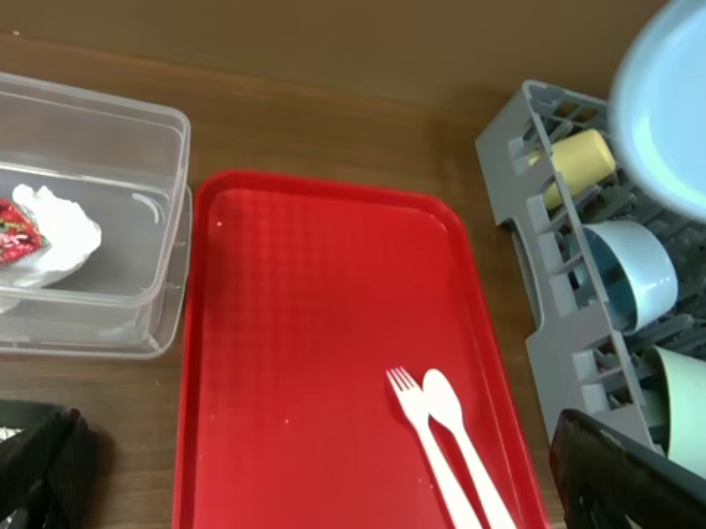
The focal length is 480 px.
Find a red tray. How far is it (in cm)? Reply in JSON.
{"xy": [334, 296], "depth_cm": 46.4}
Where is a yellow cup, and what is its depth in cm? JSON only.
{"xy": [583, 159], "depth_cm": 52.9}
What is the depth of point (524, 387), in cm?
47.2
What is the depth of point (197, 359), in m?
0.39
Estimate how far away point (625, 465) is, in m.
0.07
